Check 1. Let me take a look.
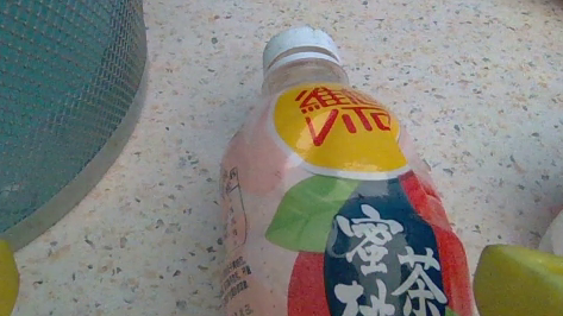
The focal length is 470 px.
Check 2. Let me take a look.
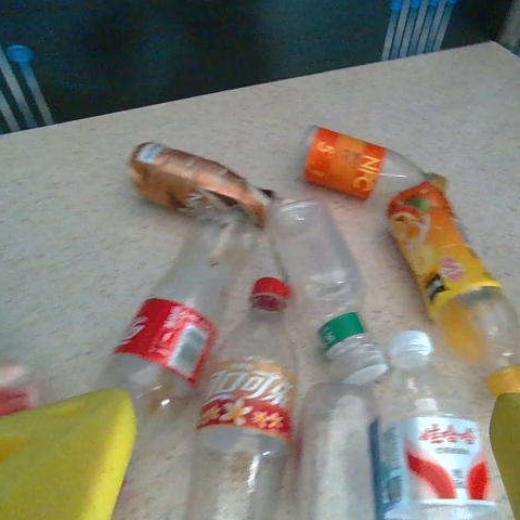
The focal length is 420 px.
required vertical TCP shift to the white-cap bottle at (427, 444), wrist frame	Down: 142 mm
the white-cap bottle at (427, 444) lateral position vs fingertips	Right: 70 mm
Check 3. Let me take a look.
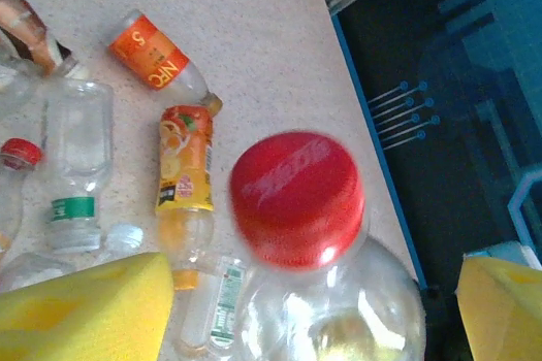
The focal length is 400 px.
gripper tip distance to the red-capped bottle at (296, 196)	22 mm
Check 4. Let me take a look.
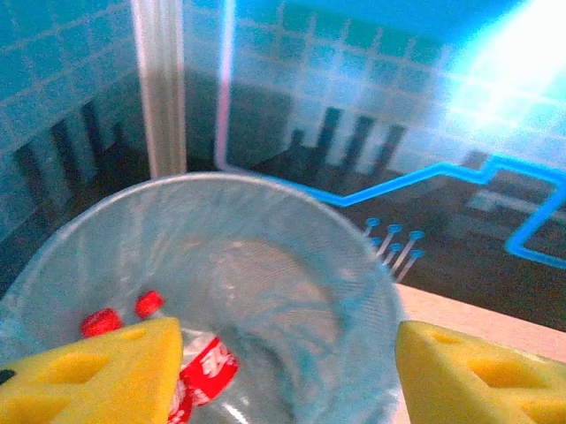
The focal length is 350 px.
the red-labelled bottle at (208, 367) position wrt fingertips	Left: 82 mm, down: 233 mm and forward: 175 mm
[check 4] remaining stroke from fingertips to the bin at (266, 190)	233 mm
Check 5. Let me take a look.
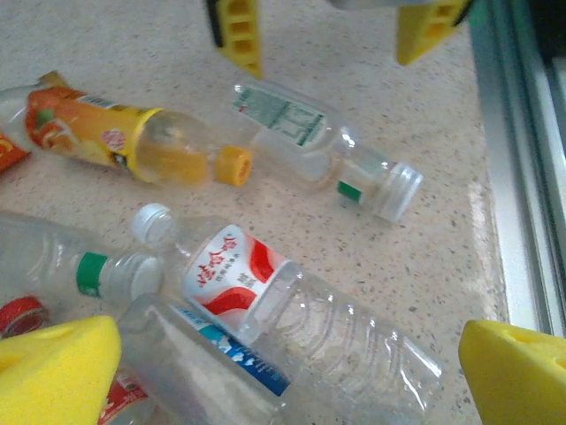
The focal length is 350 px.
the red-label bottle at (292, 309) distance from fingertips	111 mm
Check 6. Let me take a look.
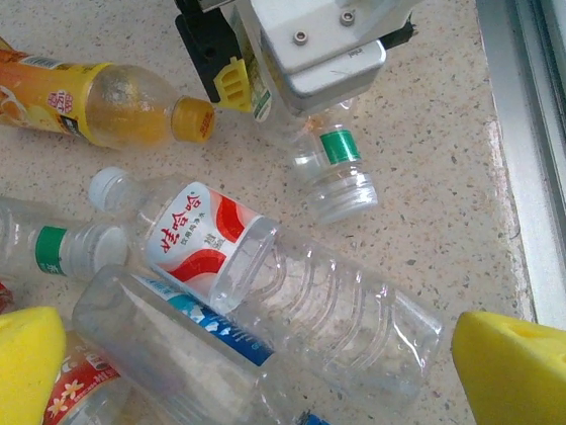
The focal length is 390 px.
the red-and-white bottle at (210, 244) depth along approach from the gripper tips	106 mm
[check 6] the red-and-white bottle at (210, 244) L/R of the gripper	Left
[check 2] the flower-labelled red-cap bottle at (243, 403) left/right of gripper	Left
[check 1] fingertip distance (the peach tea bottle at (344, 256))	24 mm
